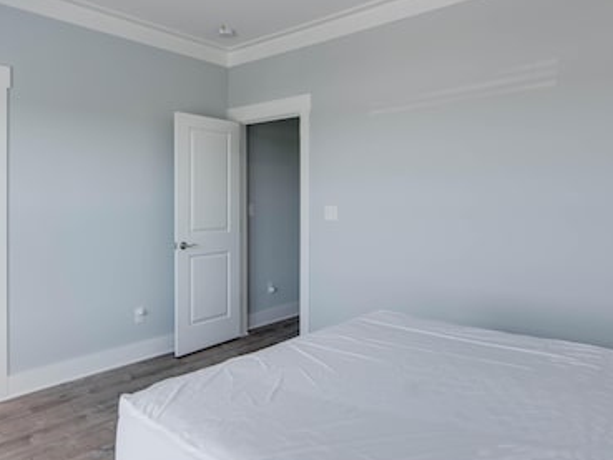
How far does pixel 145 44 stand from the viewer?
140 inches

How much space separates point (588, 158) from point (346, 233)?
1.56 metres

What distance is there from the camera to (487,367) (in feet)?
6.09

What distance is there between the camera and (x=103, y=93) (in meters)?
3.33

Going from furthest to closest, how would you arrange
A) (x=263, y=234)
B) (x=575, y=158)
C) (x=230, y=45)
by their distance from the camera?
1. (x=263, y=234)
2. (x=230, y=45)
3. (x=575, y=158)

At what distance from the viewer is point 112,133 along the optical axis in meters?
3.40

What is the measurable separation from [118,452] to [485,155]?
2531mm

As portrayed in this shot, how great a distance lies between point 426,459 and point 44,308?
9.15 ft

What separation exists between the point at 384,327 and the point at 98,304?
7.10ft

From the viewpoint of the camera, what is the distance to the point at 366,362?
73.5 inches

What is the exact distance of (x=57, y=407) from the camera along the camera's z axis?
2.84 metres

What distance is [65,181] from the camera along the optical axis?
3.14 m

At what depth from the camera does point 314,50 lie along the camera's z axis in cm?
367

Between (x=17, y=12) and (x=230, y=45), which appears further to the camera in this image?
(x=230, y=45)

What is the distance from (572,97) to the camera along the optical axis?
2688 millimetres

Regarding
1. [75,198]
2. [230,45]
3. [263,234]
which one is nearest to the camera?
[75,198]

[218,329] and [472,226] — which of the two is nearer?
[472,226]

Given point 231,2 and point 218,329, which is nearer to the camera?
point 231,2

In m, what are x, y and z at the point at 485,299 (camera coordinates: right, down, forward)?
(1.06, 0.41, 3.01)

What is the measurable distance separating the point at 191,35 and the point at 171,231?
5.37 ft

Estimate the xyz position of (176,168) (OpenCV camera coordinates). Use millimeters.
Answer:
(-1048, -496, 3701)

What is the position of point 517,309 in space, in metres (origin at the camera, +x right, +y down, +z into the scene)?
(1.20, 0.45, 2.91)

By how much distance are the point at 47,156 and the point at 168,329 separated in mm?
1699
